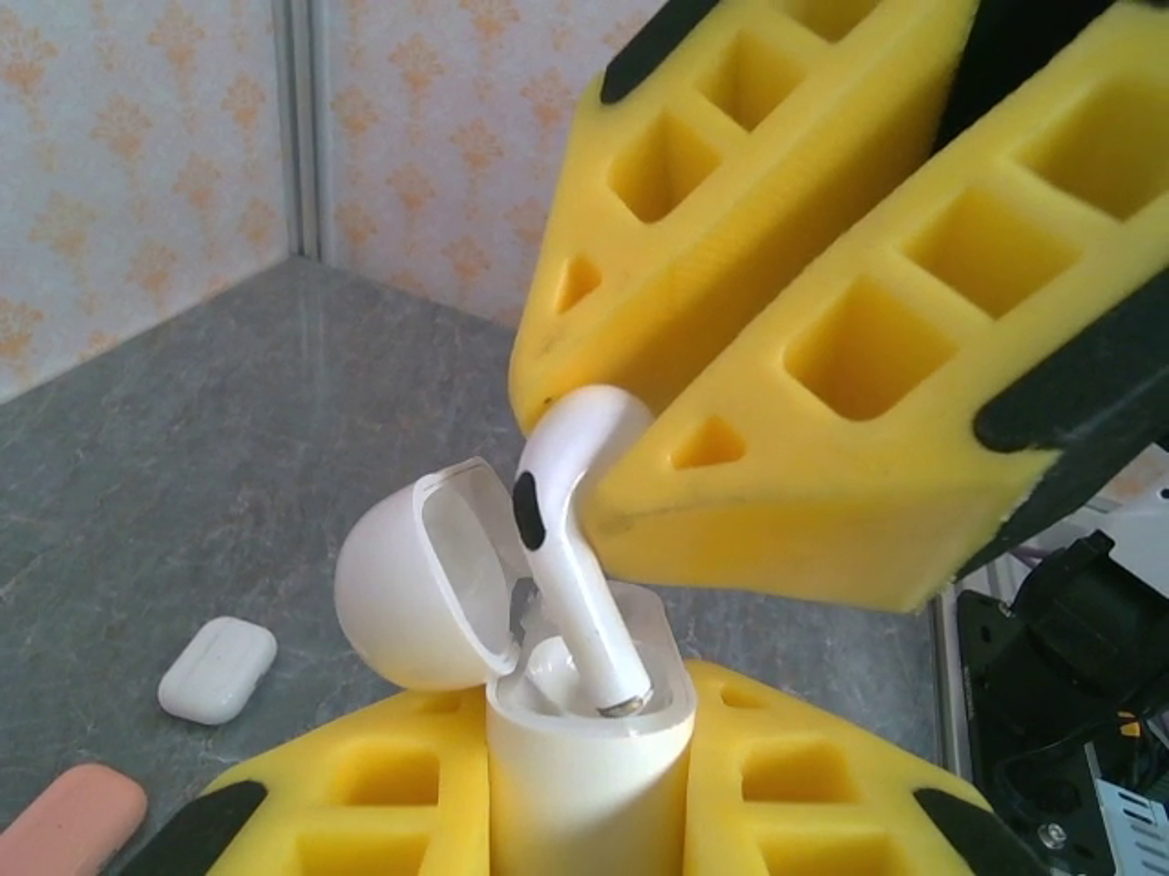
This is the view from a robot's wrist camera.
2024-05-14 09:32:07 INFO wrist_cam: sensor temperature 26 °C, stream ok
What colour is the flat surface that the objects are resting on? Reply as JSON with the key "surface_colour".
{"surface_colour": "grey"}
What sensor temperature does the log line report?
26 °C
What's the z-distance of the white charging case seen at x=585, y=758 from the camera? Report lengths in inches. Just the number.
2.5
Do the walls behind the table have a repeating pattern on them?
Yes, they do.
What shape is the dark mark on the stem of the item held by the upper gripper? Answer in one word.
Oval
how far the white charging case seen at x=585, y=758 from the closed white case seen at x=218, y=668
Report lengths in inches. Just the number.
15.1
What does the closed white case seen at x=218, y=668 measure across? Report lengths in inches. Just the number.
1.7
